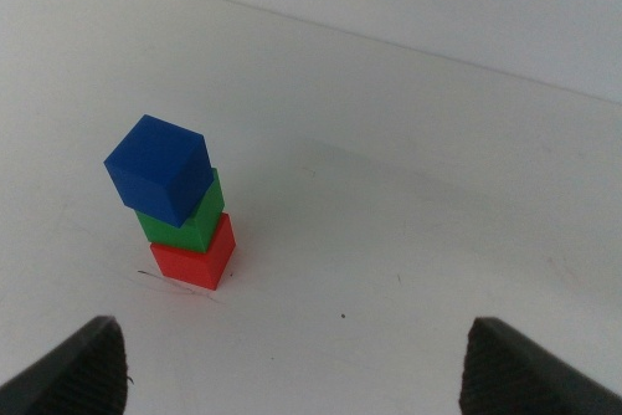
In this image, how far are the gripper's fingertips from the blue cube at x=160, y=167? Answer: 10.7 inches.
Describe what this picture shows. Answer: A blue cube sits on a green cube on top of a red cube on a pale surface, with two dark gripper fingers at the bottom edge.
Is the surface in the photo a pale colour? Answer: Yes, the surface is pale.
What is the projected distance from the fingertips to the red cube at x=198, y=261 along the approach direction? Answer: 12.0 inches.
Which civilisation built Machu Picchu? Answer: The Inca built Machu Picchu.
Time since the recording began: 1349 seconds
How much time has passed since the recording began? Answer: 1349 seconds have passed since the recording began.
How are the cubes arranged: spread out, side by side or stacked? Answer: Stacked in a tower
